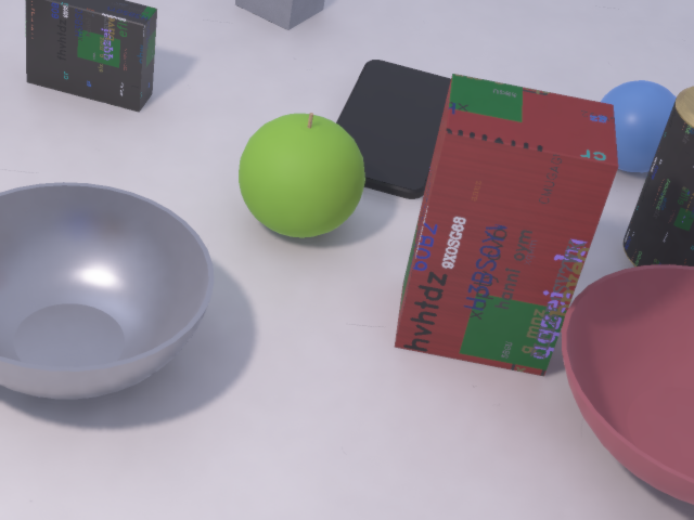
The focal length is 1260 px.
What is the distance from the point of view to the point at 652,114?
0.882 metres

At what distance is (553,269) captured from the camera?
695 millimetres

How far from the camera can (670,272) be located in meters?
0.756

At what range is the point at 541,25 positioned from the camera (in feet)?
3.555

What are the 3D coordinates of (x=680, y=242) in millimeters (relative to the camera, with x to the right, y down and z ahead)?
(213, -11, 805)

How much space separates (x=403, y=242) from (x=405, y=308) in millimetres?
107

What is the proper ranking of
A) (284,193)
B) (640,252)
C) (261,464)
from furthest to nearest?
(640,252) → (284,193) → (261,464)

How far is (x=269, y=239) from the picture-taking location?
2.645ft

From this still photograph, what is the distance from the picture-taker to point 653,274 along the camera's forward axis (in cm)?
75.3

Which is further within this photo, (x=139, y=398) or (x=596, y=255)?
(x=596, y=255)

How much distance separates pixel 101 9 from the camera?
0.855 meters

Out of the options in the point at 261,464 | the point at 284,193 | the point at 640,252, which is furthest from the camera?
the point at 640,252

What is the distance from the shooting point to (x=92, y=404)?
2.221 feet

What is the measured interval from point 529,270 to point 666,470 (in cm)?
13.5

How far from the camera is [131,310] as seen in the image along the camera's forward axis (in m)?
0.729

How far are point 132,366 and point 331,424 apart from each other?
122 millimetres

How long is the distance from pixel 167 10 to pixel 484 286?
0.430 meters

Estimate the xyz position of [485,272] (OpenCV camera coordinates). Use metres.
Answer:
(0.077, 0.007, 0.702)

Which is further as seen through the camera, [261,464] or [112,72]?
[112,72]

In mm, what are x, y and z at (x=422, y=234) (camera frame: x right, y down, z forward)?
(41, -14, 691)

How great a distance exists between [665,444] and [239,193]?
31.9 centimetres

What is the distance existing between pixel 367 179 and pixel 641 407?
0.247 m
